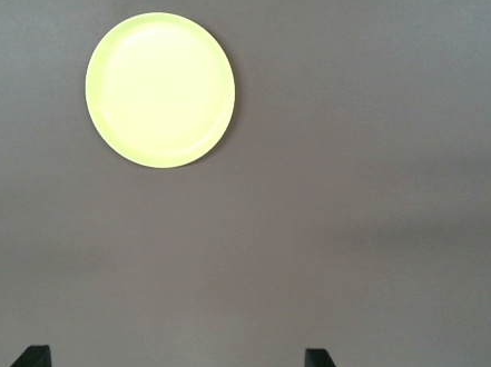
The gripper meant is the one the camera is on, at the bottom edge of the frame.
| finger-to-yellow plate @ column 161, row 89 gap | 43 centimeters |
